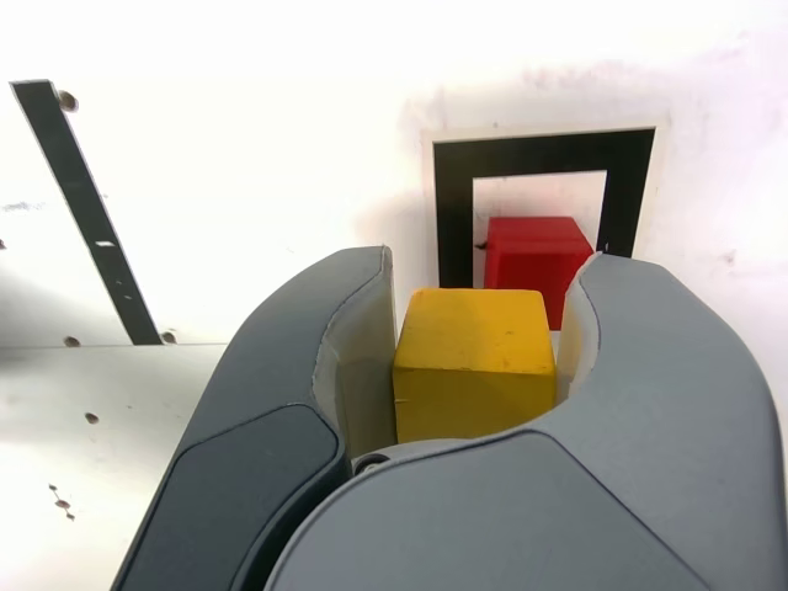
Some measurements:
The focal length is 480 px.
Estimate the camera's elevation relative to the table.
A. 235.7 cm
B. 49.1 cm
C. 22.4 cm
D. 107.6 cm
C
